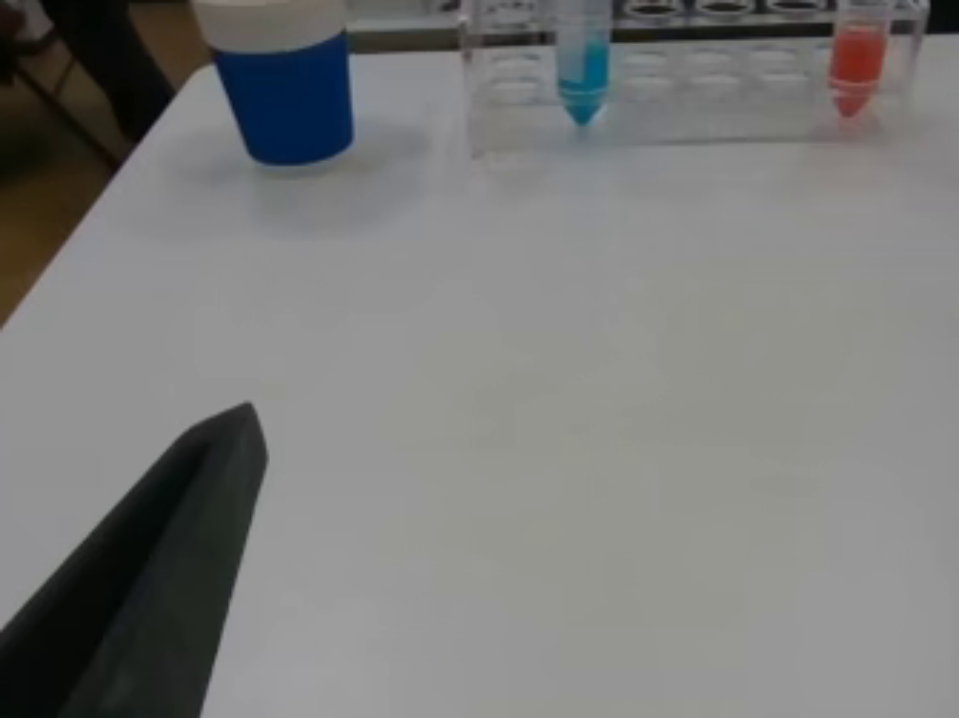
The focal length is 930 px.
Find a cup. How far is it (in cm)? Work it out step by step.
Pixel: (264, 7)
Endpoints: (217, 68), (346, 60)
Span in the image = √((346 - 217)² + (68 - 60)²) = 129 px
Physical span ≈ 6.3 cm
Distance from the camera = focal length × physical span / span in the image = 930 × 6.3 / 129 = 45.4 cm
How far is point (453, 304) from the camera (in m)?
0.40
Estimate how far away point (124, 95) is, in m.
1.89
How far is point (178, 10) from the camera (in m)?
3.13
